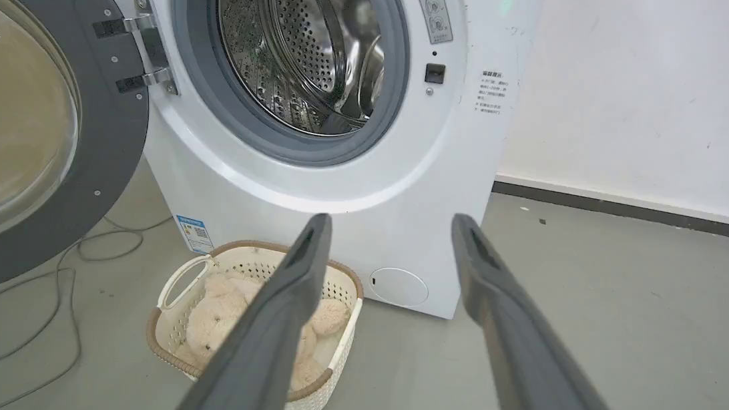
Seen from the camera, the spot at (405, 370) lies at a depth of 60.0 centimeters.
The camera sees the spot at (414, 199) at a depth of 49.2 centimeters.
The z-distance from the camera to the spot at (192, 187) is 65.0 centimeters.
Comparing the spot at (501, 213) with the spot at (189, 147), the object at greater depth is the spot at (501, 213).
The spot at (409, 359) lies at roughly 61.7 centimeters from the camera.
From the lens, the spot at (236, 225) is about 67.4 centimeters away.
